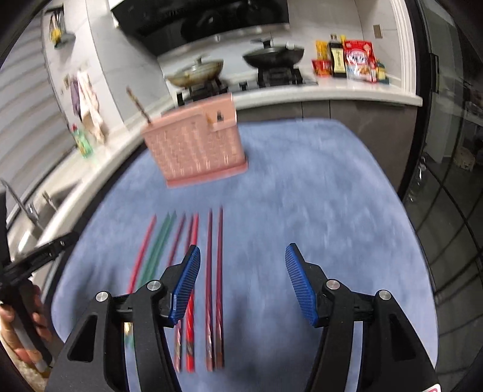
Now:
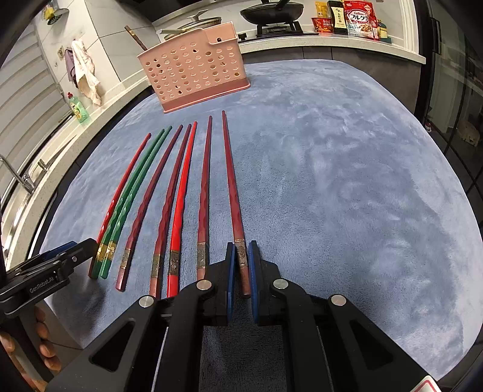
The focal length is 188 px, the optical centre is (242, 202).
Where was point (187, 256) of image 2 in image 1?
[199, 346]
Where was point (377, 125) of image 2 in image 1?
[357, 228]
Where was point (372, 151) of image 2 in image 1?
[344, 265]
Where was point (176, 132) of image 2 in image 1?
[180, 224]
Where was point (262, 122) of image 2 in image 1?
[255, 229]
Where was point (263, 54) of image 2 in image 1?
[263, 108]
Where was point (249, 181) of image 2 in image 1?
[241, 295]
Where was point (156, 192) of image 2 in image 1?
hidden
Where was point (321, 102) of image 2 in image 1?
[310, 200]
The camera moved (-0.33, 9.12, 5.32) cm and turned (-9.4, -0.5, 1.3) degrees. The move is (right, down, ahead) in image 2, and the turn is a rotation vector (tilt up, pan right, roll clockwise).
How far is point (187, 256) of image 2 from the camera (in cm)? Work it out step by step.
In image 1: (199, 346)
Lens distortion: too large to triangulate
Depth ≈ 13.2 cm
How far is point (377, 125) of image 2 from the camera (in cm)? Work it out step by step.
In image 1: (357, 228)
Lens distortion: too large to triangulate
Depth ≈ 16.9 cm
